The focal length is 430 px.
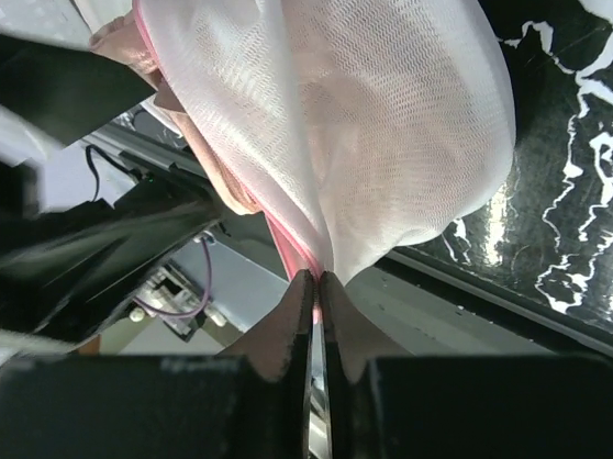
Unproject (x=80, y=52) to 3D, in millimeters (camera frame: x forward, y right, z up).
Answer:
(198, -104, 82)

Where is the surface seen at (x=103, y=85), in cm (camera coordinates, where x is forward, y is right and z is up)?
(21.6, -10.1, 7.2)

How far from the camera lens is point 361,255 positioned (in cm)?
17.9

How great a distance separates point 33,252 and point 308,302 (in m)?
0.10

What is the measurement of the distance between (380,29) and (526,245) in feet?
0.47

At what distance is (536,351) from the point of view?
27.9cm

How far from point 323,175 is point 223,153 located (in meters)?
0.04

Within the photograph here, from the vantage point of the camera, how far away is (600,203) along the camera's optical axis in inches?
6.86

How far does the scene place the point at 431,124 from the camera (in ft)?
0.49

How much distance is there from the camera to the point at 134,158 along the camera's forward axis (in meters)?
0.58

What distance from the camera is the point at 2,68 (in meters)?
0.19

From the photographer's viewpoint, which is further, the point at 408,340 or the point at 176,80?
the point at 408,340

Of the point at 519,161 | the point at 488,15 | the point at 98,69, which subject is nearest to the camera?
the point at 488,15

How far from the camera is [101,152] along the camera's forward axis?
670mm

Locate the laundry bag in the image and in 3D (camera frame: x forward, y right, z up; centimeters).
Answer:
(405, 119), at (15.0, 3.5, 3.9)

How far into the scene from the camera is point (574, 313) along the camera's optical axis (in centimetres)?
23.1

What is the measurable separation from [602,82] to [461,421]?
0.16 metres

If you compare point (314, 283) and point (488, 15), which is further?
point (488, 15)
